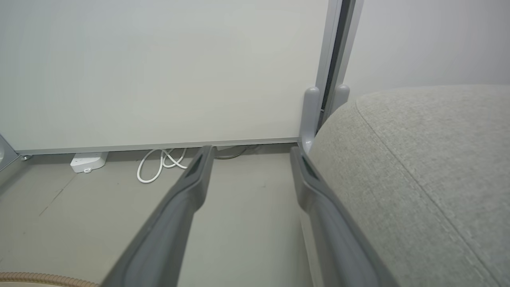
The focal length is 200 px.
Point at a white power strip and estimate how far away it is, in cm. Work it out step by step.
Location: (88, 163)
Edges: (70, 163), (105, 162)
Apparent span = sqrt((105 - 70)^2 + (163 - 162)^2) = 35 px
True span ≈ 10.5 cm
Distance = focal length * true span / apparent span = 200 * 10.5 / 35 = 60.0 cm
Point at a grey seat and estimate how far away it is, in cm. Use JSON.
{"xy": [418, 167], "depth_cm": 14.3}
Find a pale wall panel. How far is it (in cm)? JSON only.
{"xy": [159, 71], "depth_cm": 46.5}
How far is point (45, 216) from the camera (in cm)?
48.7
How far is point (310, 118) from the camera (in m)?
0.559
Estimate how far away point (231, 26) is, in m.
0.414
